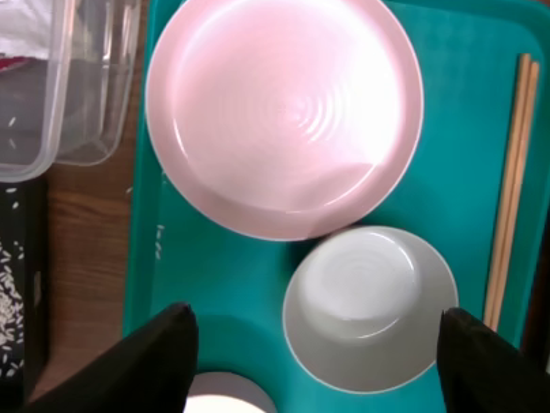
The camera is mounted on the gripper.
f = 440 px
**the black tray at pixel (14, 229) less than 0.15 m from the end effector fingertips**
no

**How far is it from the fingertips to the teal tray at pixel (219, 270)?**
0.251 m

